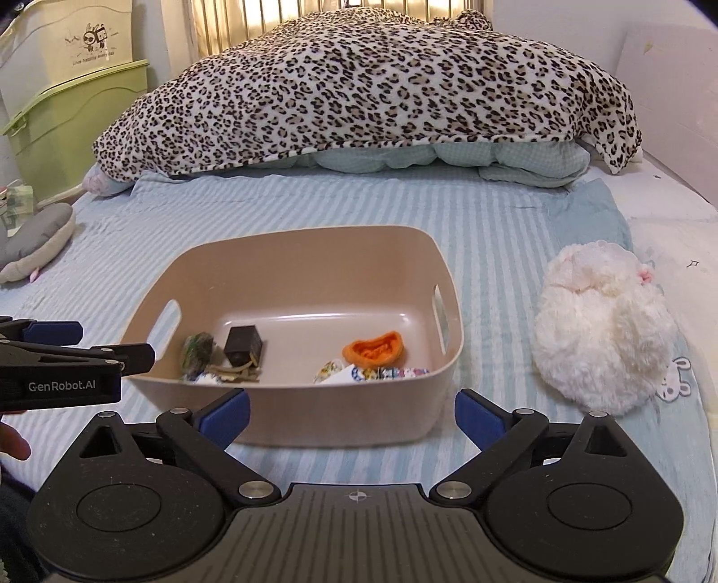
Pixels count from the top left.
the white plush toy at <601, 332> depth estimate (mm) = 250
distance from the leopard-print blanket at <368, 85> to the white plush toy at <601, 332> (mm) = 611
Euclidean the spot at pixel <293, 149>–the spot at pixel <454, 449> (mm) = 692
